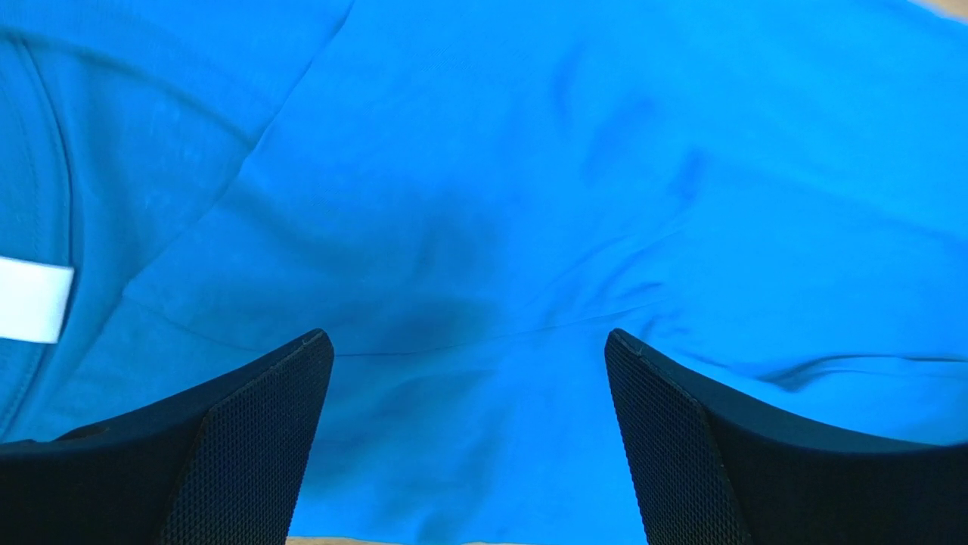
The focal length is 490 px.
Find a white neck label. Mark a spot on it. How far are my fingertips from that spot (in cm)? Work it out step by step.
Where the fingertips would meet: pixel (467, 341), depth ≈ 14.9 cm
White neck label: pixel (35, 282), depth ≈ 16.2 cm
Ahead = object depth − fingertip depth = 16.2 − 14.9 = 1.3 cm
Right of the fingertips ≈ -14.4 cm
Down from the fingertips ≈ -1.8 cm
Straight-line distance = √(ahead² + right² + down²) = √(1.3² + (-14.4)² + (-1.8)²) = 14.6 cm
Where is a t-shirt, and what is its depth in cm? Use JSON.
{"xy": [465, 182], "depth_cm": 20.0}
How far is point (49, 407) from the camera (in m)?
0.166
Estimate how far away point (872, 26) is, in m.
0.255
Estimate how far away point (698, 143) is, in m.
0.231
